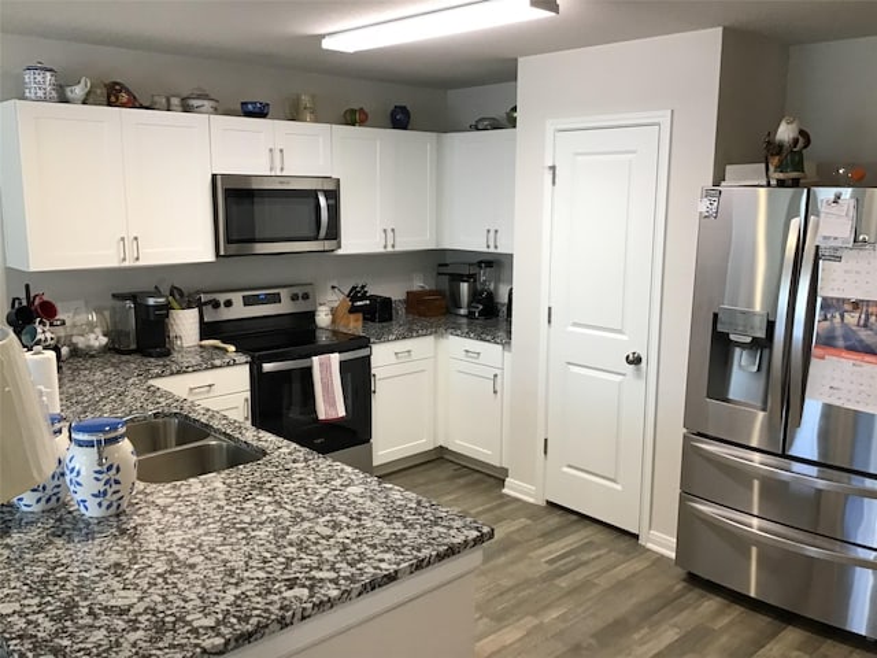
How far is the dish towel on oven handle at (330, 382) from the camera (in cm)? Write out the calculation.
Opposite edges: (324, 354), (331, 420)
Real size ~ 34.9 cm
Size in the image = sqrt((331 - 324)**2 + (420 - 354)**2) = 66 px
Focal length ~ 750 px
Distance from the camera = focal length * real size / size in the image = 750 * 34.9 / 66 = 396.6 cm
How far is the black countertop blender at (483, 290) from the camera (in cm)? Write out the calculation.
Opposite edges: (492, 260), (482, 318)
Real size ~ 38.4 cm
Size in the image = sqrt((492 - 482)**2 + (318 - 260)**2) = 59 px
Distance from the camera = focal length * real size / size in the image = 750 * 38.4 / 59 = 488.1 cm
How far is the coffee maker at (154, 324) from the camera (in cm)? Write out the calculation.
Opposite edges: (151, 292), (152, 356)
Real size ~ 31.3 cm
Size in the image = sqrt((152 - 151)**2 + (356 - 292)**2) = 64 px
Distance from the camera = focal length * real size / size in the image = 750 * 31.3 / 64 = 366.8 cm
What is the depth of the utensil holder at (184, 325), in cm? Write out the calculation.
Opposite edges: (184, 309), (184, 348)
Real size ~ 20.0 cm
Size in the image = 348 - 309 = 39 px
Distance from the camera = focal length * real size / size in the image = 750 * 20.0 / 39 = 384.6 cm
